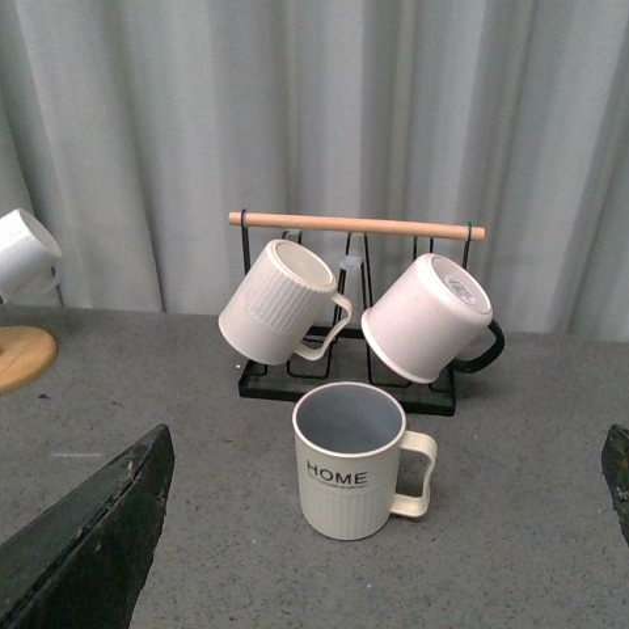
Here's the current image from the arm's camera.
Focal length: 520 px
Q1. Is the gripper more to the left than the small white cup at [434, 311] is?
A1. yes

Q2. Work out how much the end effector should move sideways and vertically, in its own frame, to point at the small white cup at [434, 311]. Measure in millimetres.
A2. right: 75 millimetres, down: 145 millimetres

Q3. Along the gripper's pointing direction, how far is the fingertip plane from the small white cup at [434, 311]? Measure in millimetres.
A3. around 313 millimetres

